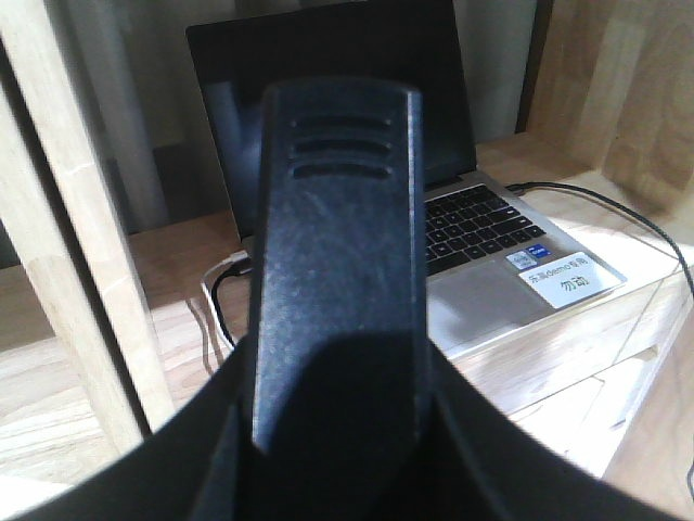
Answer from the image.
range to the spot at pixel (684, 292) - 59.5 cm
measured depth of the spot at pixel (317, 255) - 8.9 cm
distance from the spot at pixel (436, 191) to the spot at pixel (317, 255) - 55.6 cm
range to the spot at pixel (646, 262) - 54.3 cm
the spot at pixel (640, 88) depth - 59.7 cm
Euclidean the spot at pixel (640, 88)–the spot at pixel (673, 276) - 21.0 cm
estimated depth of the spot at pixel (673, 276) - 55.8 cm
